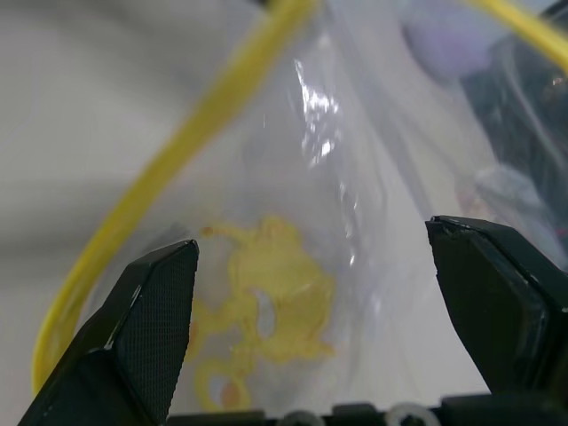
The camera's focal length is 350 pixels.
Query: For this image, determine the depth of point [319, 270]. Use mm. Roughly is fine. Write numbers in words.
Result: one hundred seventy-three millimetres
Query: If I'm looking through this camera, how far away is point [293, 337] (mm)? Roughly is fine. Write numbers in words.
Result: one hundred fifty-one millimetres
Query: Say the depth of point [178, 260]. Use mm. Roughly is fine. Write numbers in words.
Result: ninety millimetres
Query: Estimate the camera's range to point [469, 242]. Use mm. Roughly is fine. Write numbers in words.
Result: seventy-six millimetres
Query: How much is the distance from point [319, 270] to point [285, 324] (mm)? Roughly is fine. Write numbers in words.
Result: thirty-four millimetres
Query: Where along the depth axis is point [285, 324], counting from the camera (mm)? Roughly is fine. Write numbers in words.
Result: one hundred fifty-one millimetres
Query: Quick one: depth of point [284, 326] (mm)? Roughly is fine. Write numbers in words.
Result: one hundred fifty millimetres
